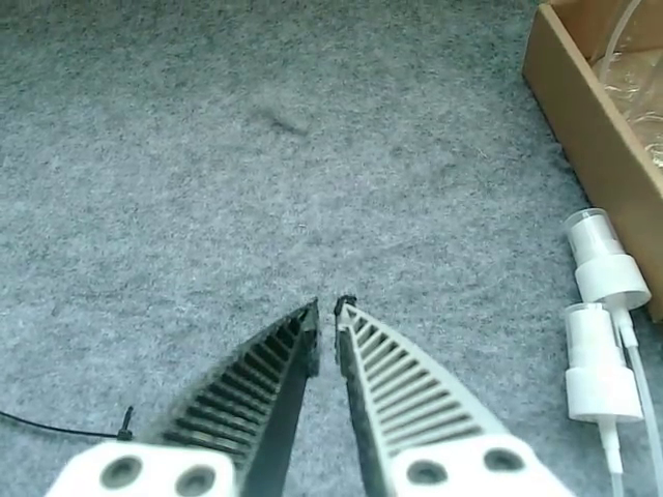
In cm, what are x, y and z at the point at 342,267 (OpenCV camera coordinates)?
(0.5, 0.9, 21.2)

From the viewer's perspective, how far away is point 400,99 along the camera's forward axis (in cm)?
25.7

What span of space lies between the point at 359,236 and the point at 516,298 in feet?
0.240

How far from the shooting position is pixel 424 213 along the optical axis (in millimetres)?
222

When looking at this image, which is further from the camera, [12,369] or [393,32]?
[393,32]

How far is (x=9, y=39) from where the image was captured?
31.5 cm

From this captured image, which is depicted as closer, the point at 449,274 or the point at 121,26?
the point at 449,274

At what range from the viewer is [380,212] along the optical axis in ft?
0.734

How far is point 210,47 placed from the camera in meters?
0.292

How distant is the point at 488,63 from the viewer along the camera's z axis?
264 millimetres

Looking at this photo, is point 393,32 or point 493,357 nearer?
point 493,357

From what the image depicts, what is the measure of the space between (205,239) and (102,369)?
0.072 metres

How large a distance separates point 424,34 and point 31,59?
25.1cm

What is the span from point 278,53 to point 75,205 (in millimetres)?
145

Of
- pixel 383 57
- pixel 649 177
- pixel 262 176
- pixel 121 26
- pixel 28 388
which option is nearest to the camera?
pixel 649 177

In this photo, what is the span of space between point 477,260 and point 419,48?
140 mm

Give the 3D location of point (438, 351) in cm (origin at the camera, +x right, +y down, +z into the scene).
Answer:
(4.4, 4.2, 19.1)

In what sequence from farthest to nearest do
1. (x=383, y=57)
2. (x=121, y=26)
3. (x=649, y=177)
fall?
(x=121, y=26) → (x=383, y=57) → (x=649, y=177)

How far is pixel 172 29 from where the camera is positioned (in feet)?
0.993

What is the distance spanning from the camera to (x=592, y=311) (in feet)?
0.584

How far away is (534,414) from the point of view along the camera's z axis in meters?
0.176

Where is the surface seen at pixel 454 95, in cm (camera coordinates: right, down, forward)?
(6.7, -8.3, 25.5)

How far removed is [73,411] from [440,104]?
22.8cm
